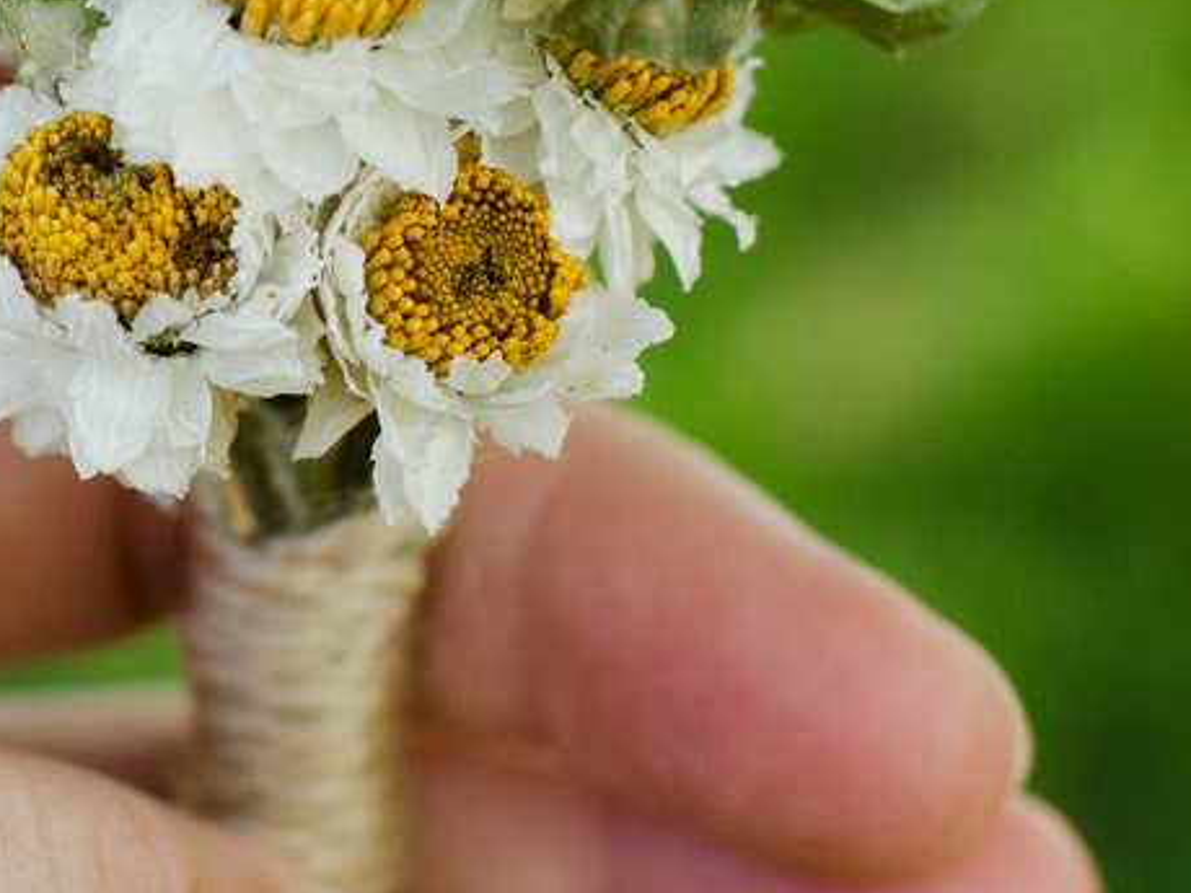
(1) In this picture, how far from the camera is the jute twine wrap, in mm? Roughly is fine.
Solution: about 284 mm
(2) Not the length, the width: how wide is the jute twine wrap, in mm? Roughly is fine.
Solution: about 15 mm
